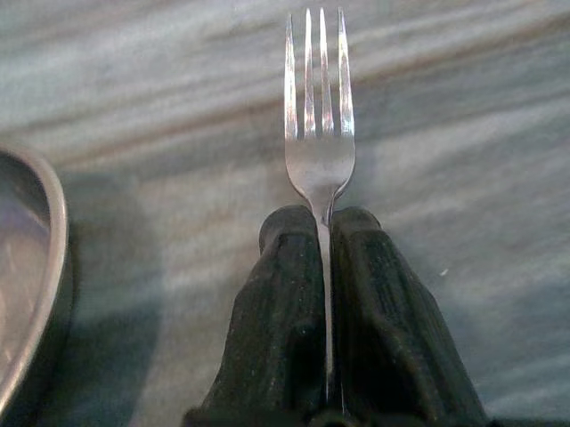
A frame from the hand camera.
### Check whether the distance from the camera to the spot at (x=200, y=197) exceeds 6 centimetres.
yes

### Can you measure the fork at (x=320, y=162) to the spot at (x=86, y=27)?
About 21.1 centimetres apart.

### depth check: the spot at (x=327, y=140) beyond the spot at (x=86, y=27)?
no

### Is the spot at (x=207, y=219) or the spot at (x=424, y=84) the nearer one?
The spot at (x=207, y=219) is the nearer one.

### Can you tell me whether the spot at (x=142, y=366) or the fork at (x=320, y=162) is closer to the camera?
The spot at (x=142, y=366) is closer to the camera.

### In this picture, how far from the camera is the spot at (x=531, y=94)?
Roughly 12.7 centimetres from the viewpoint.

